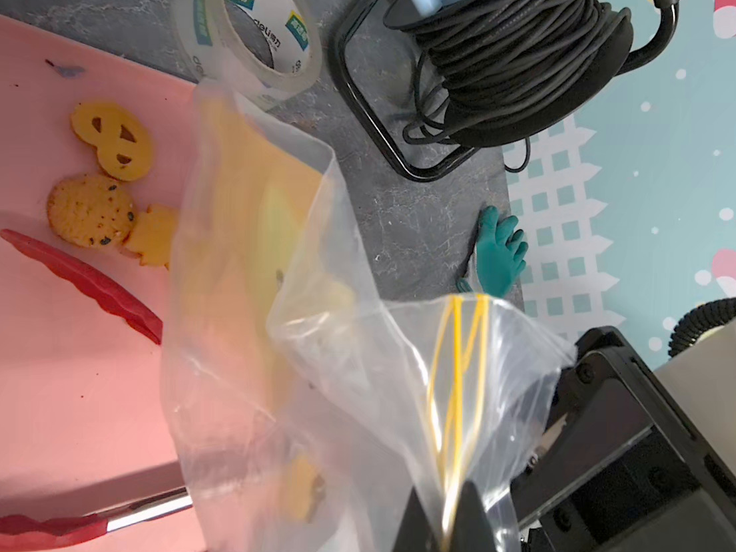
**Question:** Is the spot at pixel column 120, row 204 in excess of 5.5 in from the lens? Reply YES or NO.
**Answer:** YES.

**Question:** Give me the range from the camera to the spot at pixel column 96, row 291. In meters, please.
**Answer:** 0.278 m.

